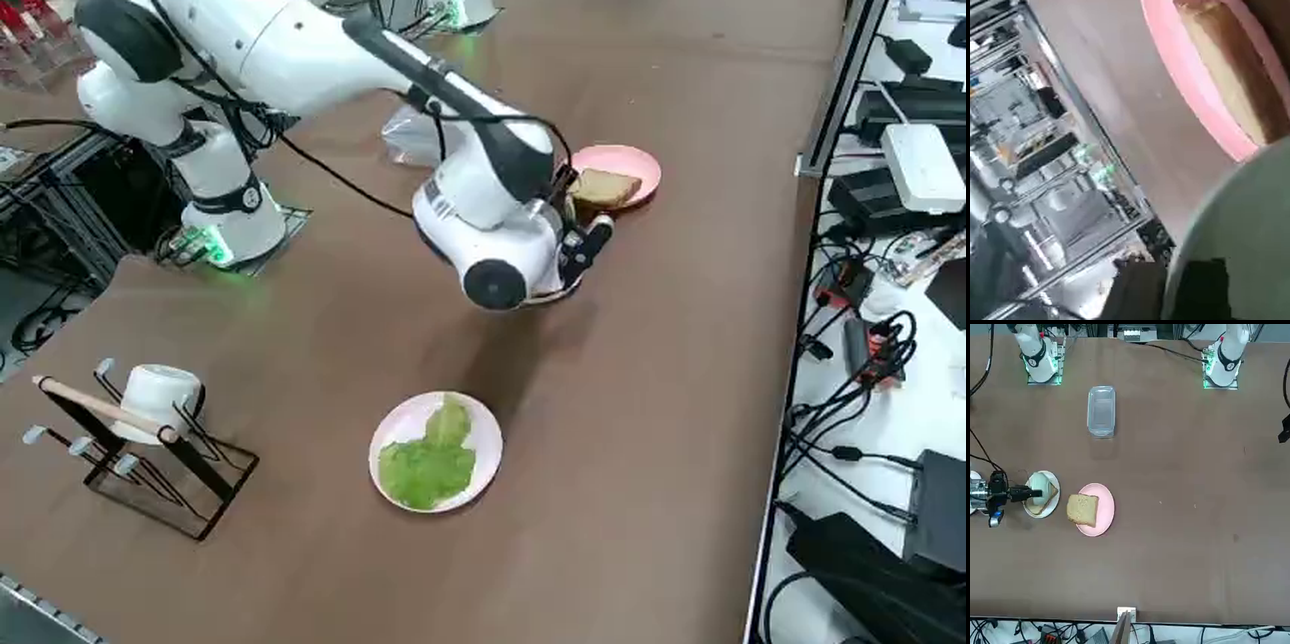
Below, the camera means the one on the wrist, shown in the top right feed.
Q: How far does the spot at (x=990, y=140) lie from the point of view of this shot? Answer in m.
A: 3.640 m
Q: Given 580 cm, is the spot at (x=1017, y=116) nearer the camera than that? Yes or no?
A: yes
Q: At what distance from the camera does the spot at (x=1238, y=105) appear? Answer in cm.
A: 29.7 cm
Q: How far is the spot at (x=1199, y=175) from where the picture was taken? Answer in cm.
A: 78.0 cm
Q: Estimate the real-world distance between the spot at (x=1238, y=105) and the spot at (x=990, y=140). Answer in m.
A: 3.503 m
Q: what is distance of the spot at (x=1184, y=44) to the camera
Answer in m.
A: 0.435 m
